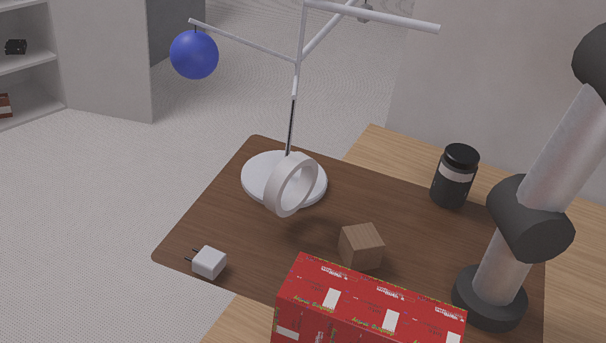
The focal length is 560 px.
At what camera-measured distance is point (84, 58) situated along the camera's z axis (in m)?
2.274

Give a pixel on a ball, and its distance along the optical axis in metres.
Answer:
(194,54), 0.734 metres

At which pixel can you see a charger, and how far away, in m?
[208,262], 0.762 m

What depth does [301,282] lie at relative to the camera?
1.737ft

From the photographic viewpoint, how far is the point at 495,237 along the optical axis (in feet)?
2.324

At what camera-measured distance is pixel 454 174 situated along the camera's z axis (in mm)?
897

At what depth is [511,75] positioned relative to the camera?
1149 mm

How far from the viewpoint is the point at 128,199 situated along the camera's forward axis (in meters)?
2.041

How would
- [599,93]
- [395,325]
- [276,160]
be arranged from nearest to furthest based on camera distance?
[395,325], [599,93], [276,160]

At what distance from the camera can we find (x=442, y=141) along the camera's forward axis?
1301 millimetres

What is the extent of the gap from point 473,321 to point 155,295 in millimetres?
1202

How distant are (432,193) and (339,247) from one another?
0.216 m

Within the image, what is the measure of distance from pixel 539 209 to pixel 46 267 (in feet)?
5.169

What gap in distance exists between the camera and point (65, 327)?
1.600 meters

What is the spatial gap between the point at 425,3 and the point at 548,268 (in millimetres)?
586

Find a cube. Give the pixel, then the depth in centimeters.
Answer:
(361,246), 78.5 centimeters

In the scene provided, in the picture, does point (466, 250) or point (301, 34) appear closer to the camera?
point (301, 34)

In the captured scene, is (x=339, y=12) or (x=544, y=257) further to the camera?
(x=339, y=12)

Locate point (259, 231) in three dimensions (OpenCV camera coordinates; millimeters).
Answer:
(-66, 92, 854)

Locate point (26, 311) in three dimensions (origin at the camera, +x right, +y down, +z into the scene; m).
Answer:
(-0.805, 0.407, 1.627)
